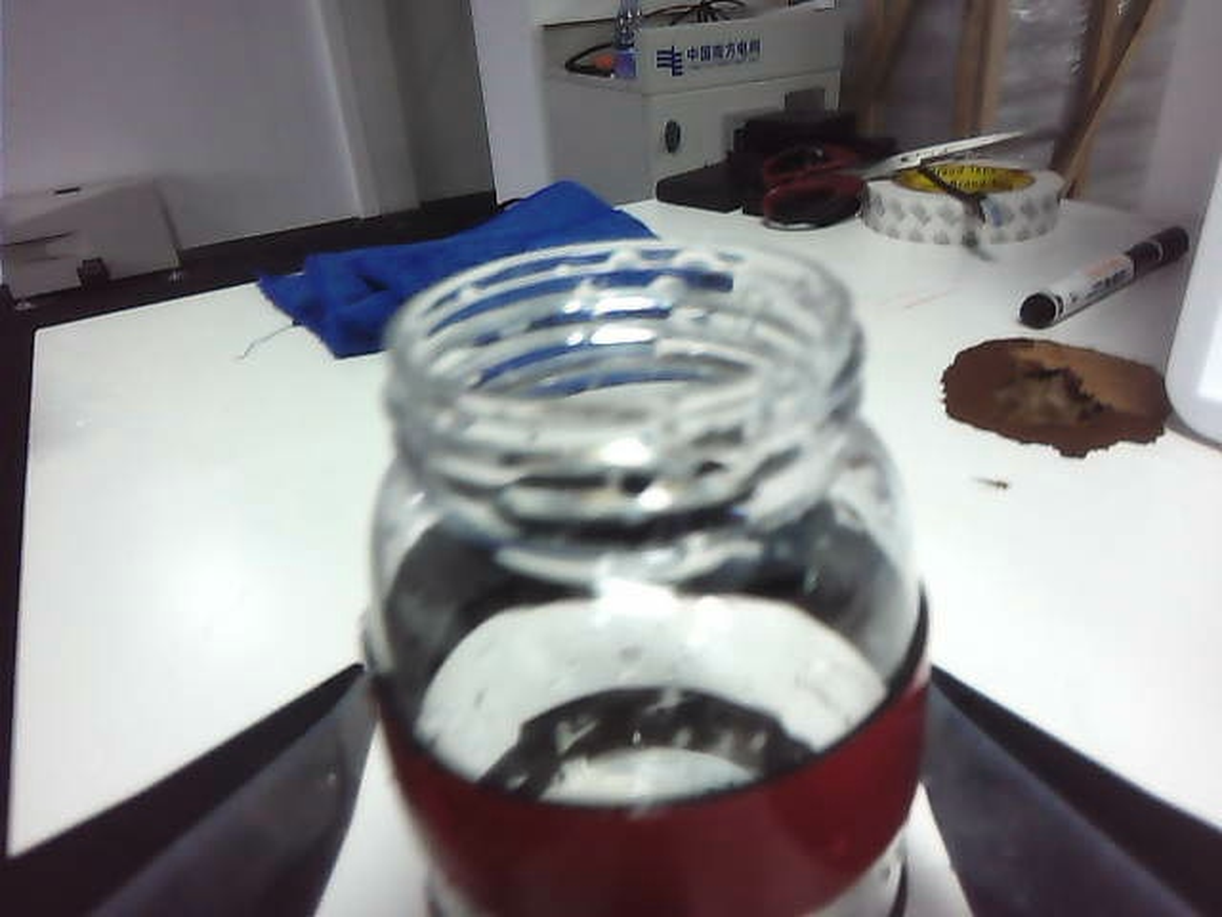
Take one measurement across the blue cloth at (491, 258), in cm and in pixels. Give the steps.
True span ≈ 20.8 cm
Edges: (293, 318), (629, 217)
Span in pixels = sqrt((629 - 293)^2 + (318 - 217)^2) = 351 px
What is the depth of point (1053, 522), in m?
0.270
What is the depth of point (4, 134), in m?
2.661
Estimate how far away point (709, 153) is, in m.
1.915
